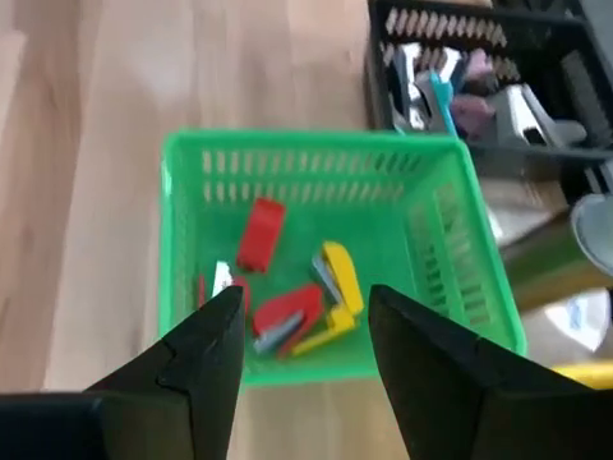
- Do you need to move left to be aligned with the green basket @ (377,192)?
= nope
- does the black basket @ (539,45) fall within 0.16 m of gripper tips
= nope
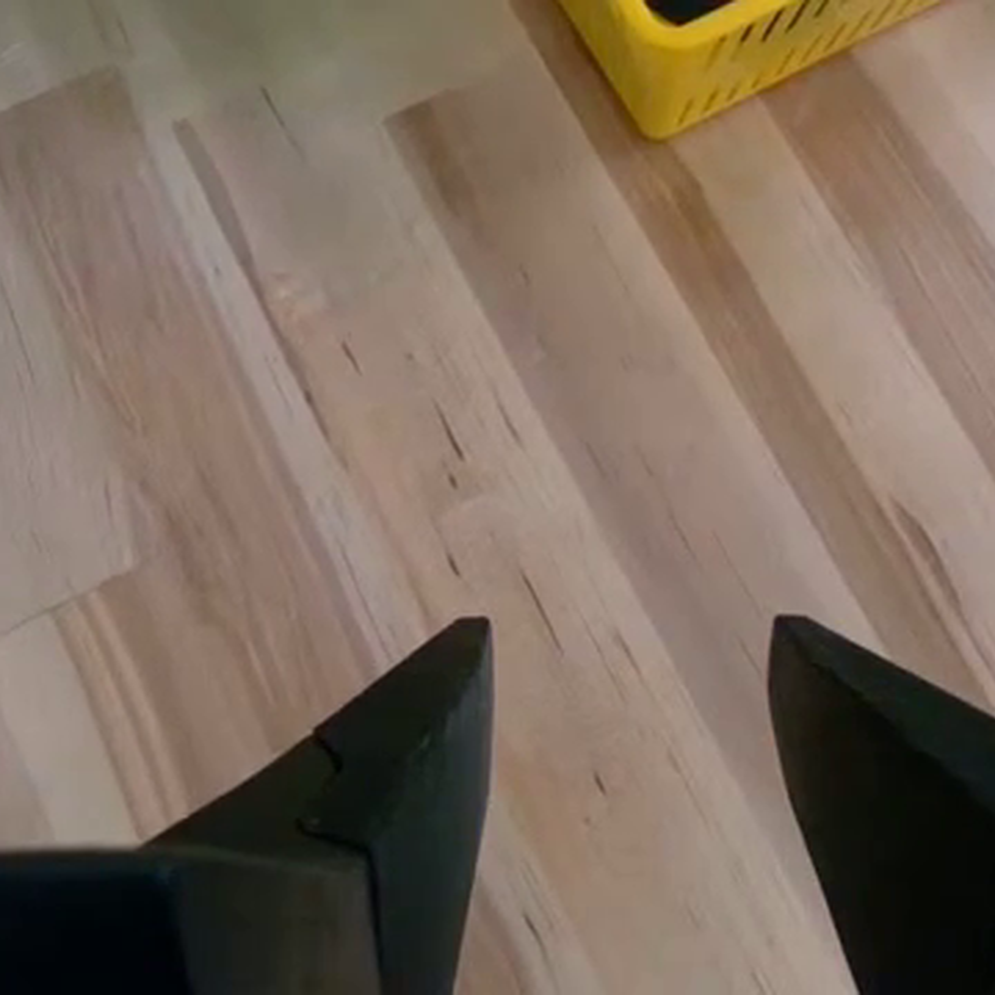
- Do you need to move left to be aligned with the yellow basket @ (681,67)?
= nope
